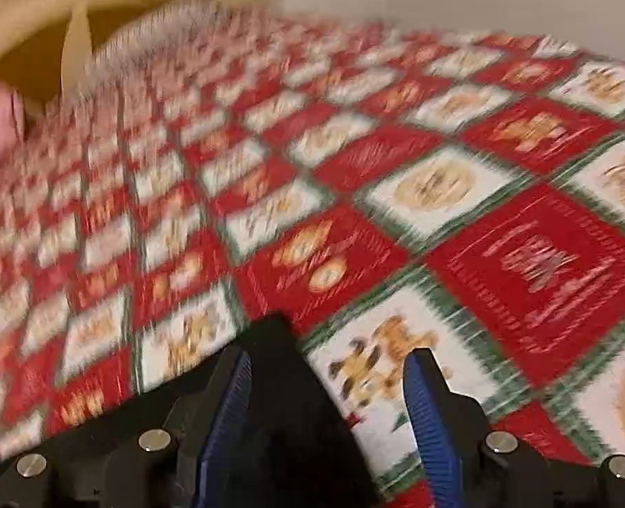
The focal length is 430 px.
Q: does the quilt seen at <529, 255> exceed 0.1 m in distance from the camera
If something is missing from the image, reply "unknown".
A: yes
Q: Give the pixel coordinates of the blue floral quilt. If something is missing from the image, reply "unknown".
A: unknown
Q: Is the point at <495, 17> less than 0.49 m out from the lens?
A: no
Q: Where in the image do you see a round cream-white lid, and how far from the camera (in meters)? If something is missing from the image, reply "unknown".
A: unknown
